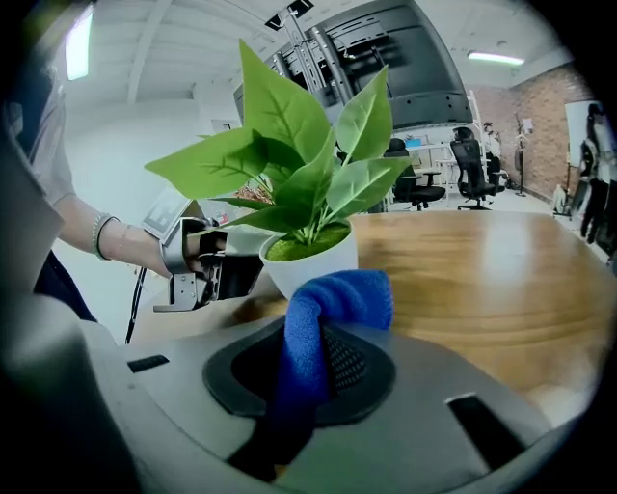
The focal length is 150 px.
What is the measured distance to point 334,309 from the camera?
0.100 metres

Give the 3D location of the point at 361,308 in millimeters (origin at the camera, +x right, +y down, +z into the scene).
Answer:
(41, 47, 102)

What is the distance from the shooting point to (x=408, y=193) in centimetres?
140.6

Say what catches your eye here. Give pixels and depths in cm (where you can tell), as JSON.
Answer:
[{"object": "blue cloth", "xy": [307, 333], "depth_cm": 8.5}, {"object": "white flower pot", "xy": [313, 265]}]

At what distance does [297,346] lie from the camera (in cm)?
8.0

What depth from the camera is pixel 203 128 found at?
127.7 centimetres

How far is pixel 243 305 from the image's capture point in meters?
0.208

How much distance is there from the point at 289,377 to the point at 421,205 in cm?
208.1

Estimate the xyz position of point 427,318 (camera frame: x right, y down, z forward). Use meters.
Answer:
(0.113, 0.068, 0.105)

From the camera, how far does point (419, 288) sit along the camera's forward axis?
0.138 meters

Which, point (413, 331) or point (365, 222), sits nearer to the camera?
point (413, 331)

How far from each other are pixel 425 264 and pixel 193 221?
29.6 cm

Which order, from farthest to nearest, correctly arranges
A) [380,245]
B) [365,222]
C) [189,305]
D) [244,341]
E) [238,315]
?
[365,222], [380,245], [238,315], [189,305], [244,341]

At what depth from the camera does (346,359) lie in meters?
0.066

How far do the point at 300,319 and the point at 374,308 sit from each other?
5.8 cm

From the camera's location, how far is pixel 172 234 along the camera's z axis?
127mm

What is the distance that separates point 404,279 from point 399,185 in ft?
5.920

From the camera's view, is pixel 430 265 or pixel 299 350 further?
pixel 430 265
